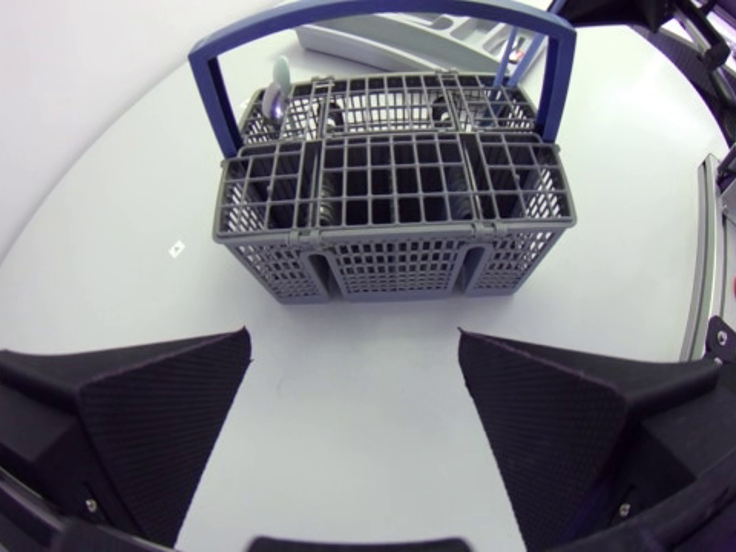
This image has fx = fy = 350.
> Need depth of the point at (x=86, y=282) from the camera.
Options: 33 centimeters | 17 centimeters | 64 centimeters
33 centimeters
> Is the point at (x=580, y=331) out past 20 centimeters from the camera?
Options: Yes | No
Yes
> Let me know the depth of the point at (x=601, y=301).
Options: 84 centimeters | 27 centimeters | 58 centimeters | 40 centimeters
27 centimeters
